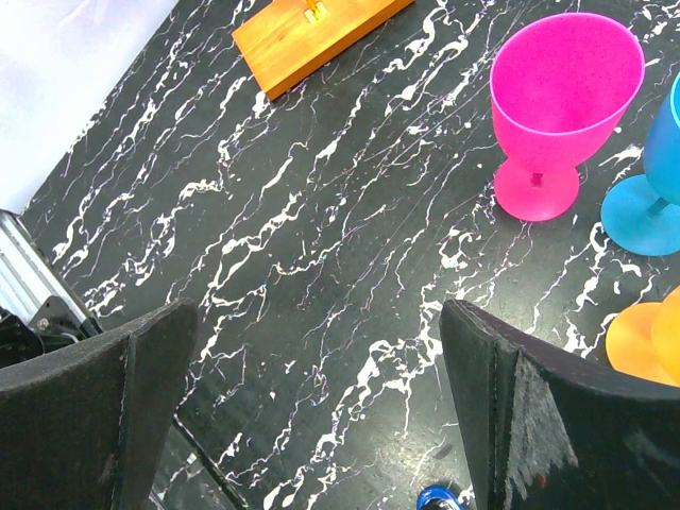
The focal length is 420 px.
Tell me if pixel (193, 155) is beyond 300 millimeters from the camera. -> Yes
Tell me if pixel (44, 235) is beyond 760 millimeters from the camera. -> No
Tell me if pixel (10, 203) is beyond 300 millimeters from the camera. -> Yes
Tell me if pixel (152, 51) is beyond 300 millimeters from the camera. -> Yes
